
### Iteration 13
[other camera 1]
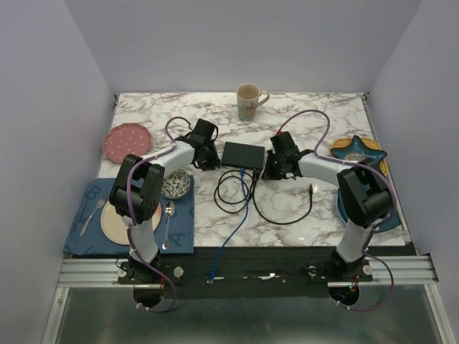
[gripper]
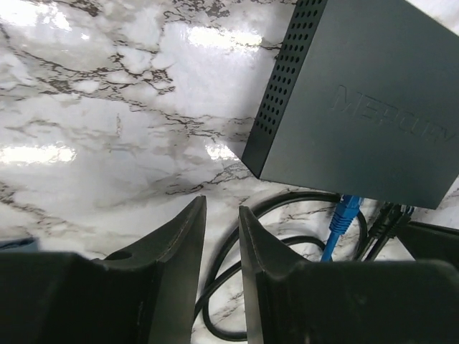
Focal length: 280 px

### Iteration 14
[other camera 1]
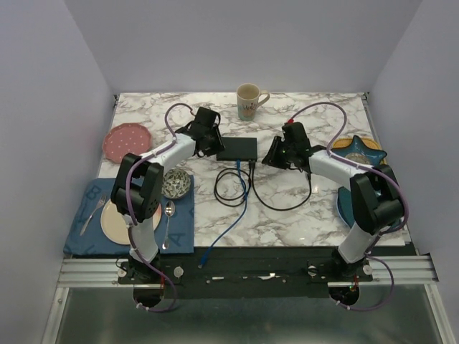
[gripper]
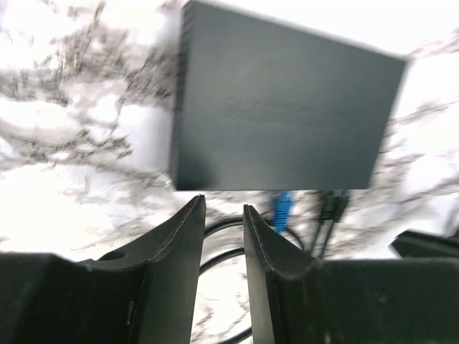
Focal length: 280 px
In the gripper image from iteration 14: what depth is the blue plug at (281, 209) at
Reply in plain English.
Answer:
From where the picture was taken, the blue plug at (281, 209) is about 8.3 inches away.
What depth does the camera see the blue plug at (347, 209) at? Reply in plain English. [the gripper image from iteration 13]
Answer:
The photo places the blue plug at (347, 209) at a depth of 7.4 inches.
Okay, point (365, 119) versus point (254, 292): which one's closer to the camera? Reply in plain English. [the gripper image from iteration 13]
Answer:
Comparing point (365, 119) with point (254, 292), the nearer to the camera is point (254, 292).
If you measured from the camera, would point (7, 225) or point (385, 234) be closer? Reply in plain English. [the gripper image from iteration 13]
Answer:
Between point (7, 225) and point (385, 234), the one closer to the camera is point (7, 225).
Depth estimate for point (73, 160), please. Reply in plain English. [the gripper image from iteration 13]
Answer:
The distance between the camera and point (73, 160) comes out to 5.2 inches.
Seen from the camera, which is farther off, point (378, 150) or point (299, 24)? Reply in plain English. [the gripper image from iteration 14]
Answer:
When point (378, 150) and point (299, 24) are compared by camera distance, the farther is point (378, 150).
